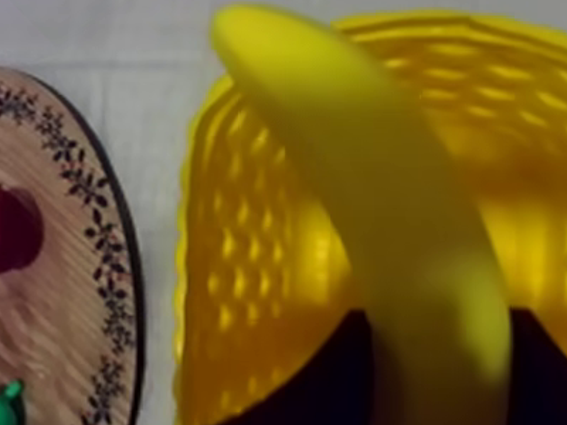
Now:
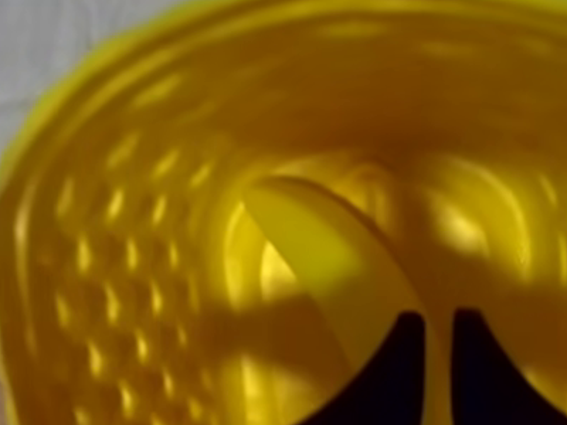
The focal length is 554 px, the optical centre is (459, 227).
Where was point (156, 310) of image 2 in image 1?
[263, 225]
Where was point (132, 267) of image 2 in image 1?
[256, 186]
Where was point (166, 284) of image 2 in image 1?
[272, 207]
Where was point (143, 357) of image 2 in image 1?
[249, 256]
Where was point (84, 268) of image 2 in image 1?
[229, 174]
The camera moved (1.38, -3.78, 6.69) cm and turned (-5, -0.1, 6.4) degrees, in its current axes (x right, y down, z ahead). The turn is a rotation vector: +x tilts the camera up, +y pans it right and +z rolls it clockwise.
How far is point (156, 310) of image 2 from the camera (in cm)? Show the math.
In image 1: (263, 225)
Lens distortion: too large to triangulate
Estimated depth: about 15.6 cm
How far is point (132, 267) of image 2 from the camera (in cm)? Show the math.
In image 1: (256, 186)
Lens distortion: too large to triangulate
Estimated depth: about 14.5 cm
